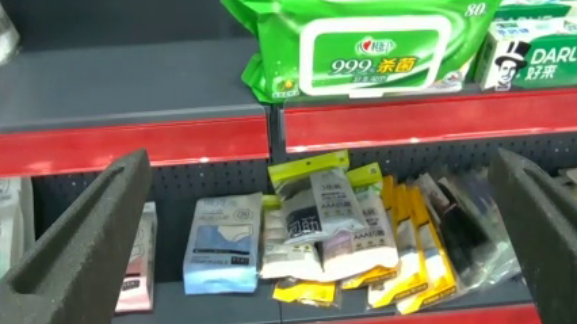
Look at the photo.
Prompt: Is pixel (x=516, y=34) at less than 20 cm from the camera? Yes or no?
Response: no

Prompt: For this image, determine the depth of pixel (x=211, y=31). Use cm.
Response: 49.5 cm

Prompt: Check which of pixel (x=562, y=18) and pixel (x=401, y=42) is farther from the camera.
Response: pixel (x=562, y=18)

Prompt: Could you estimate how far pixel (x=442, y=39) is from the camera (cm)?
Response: 33.6 cm

